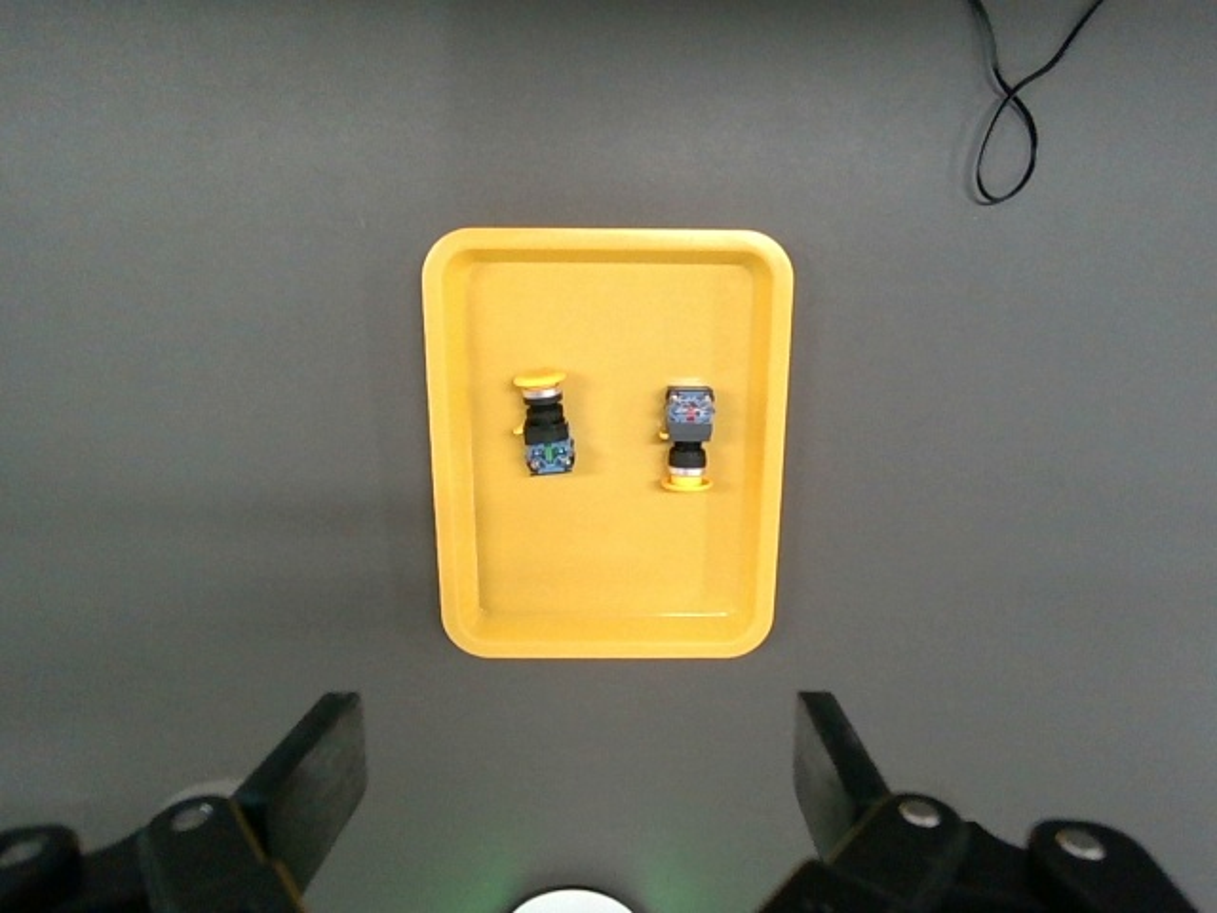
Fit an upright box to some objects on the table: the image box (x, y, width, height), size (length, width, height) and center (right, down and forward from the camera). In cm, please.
yellow plastic tray: [422, 228, 371, 430], [32.8, 26.1, 3.1], [-0.1, -0.2, 56.6] cm

